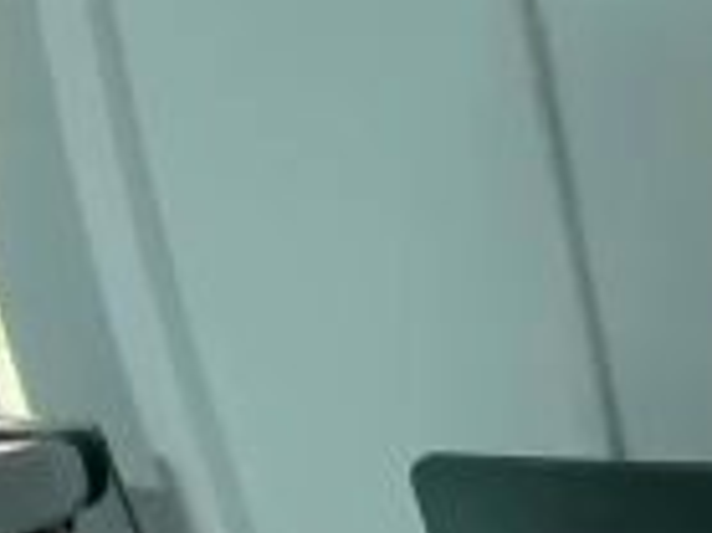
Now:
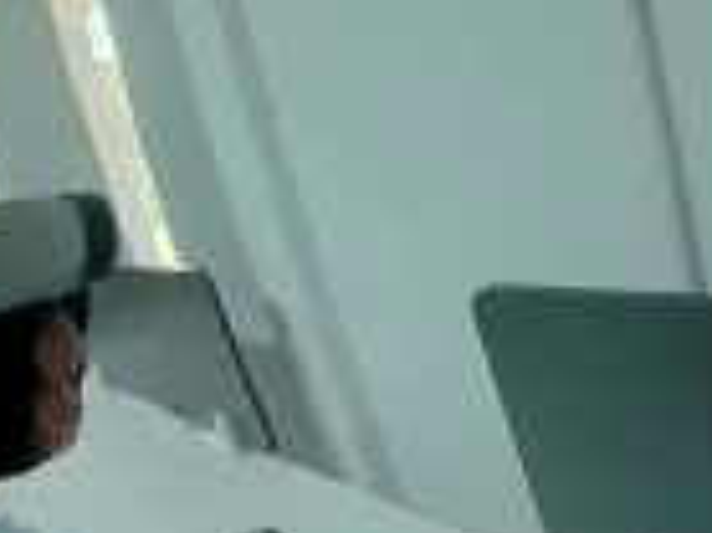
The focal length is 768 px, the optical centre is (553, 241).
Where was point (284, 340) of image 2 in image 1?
[174, 491]
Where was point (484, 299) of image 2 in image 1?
[421, 468]
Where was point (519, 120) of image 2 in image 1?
[437, 289]
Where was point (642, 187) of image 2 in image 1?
[559, 348]
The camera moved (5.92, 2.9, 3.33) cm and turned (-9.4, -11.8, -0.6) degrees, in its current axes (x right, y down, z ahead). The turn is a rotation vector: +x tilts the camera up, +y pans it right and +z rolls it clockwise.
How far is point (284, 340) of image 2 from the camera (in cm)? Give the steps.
In image 1: (174, 491)
Lens distortion: too large to triangulate
Depth by eye: about 86.8 cm
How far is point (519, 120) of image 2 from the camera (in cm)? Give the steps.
In image 1: (437, 289)
Lens distortion: small
Without the rotation = (437, 289) rotated by (9.4, 11.8, 0.6) degrees = (596, 162)
Shift in x = 596 - 519 = 77 px
Pixels from centre = 596 - 553 = 43 px
Depth = (focal length * move right - pixels from centre * move ahead) / shift = (768 * 5.92 - 43 * 3.33) / 77 = (4546.56 - 143.19) / 77 = 4403.37 / 77 = 57.2 cm
